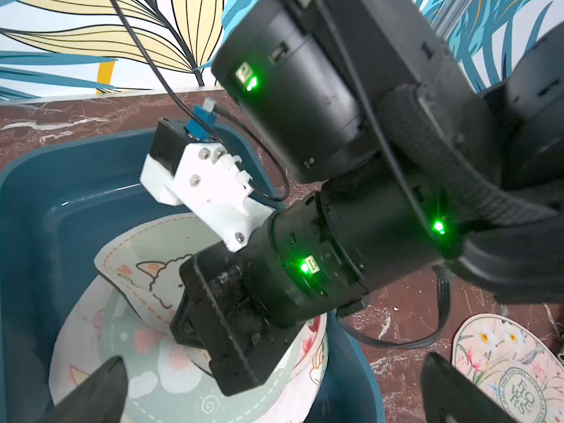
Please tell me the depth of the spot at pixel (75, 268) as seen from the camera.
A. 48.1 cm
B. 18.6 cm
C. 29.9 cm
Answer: C
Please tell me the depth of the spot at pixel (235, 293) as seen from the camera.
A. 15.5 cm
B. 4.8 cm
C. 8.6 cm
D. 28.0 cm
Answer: A
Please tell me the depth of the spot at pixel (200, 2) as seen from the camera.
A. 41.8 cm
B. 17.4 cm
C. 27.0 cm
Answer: A
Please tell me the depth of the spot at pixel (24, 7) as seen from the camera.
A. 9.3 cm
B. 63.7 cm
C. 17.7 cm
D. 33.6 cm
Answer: D
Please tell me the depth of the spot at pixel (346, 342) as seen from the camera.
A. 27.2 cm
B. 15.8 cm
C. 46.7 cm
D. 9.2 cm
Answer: A
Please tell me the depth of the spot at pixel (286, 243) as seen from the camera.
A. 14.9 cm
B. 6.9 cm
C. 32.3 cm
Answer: A
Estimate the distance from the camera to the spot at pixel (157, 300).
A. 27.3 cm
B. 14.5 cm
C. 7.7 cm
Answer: A
